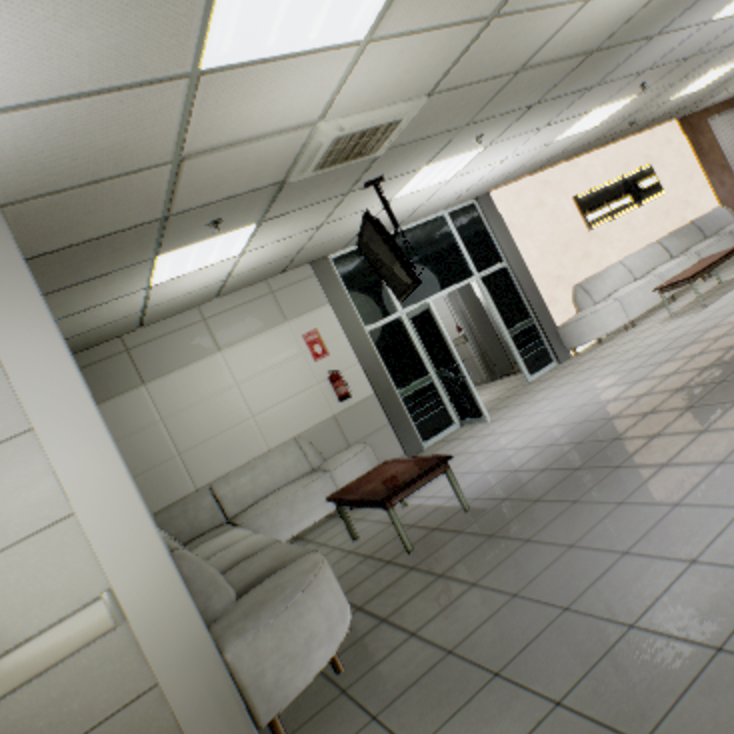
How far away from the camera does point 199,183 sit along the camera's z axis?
4.64m

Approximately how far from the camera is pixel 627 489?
4409 millimetres

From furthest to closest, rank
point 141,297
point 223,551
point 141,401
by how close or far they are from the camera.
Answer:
point 141,401
point 141,297
point 223,551

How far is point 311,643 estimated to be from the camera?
4041 millimetres

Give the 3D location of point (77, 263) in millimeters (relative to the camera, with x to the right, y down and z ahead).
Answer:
(-2159, -833, 5212)

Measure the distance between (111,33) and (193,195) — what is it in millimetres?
2208

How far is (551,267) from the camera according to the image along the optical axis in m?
11.2

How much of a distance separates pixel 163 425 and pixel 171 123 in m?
5.72

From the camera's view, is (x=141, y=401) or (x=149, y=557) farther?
(x=141, y=401)

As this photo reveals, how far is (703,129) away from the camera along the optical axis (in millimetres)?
13369

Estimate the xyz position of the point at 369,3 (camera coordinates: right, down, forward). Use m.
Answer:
(0.01, -1.89, 3.15)

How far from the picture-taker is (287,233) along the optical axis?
724 centimetres

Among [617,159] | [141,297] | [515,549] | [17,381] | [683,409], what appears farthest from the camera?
[617,159]

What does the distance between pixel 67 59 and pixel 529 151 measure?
748cm

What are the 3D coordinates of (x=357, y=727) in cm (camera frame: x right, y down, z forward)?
(-1, 180, 354)

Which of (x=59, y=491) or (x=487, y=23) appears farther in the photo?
(x=487, y=23)

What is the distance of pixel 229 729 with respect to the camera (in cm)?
375

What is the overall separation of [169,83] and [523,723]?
332 cm

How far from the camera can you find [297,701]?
13.8ft

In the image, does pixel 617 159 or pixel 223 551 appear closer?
pixel 223 551

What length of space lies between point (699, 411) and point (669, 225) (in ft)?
29.1

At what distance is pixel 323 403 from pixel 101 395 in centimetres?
278

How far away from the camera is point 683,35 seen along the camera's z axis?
6371 millimetres
